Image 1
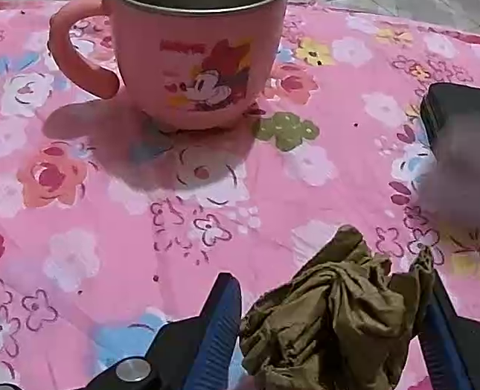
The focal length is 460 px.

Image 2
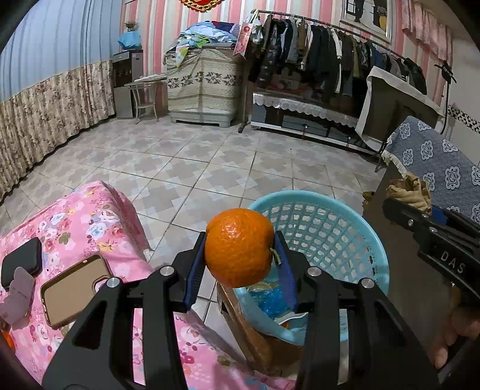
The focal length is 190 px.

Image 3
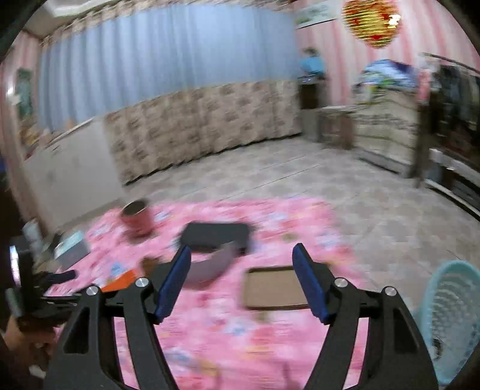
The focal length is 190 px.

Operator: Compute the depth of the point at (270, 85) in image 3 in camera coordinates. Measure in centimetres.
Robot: 237.2 centimeters
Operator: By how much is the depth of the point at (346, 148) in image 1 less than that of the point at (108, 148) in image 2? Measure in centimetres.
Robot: 124.5 centimeters
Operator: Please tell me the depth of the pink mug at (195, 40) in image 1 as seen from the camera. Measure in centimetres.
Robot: 16.5 centimeters
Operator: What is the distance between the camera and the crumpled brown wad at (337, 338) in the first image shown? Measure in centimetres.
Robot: 9.9 centimeters
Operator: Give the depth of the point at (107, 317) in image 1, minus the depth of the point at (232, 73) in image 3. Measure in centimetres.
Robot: -196.4 centimeters
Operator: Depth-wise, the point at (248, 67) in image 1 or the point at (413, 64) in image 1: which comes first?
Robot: the point at (248, 67) in image 1
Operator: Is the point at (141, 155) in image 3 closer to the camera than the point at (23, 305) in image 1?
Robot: no
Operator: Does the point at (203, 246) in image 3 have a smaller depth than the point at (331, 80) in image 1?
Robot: no
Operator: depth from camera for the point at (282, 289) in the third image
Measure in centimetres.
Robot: 24.9 centimeters
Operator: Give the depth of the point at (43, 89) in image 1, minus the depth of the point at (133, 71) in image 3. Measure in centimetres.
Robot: -132.0 centimeters
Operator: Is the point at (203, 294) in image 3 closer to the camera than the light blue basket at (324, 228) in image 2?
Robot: yes
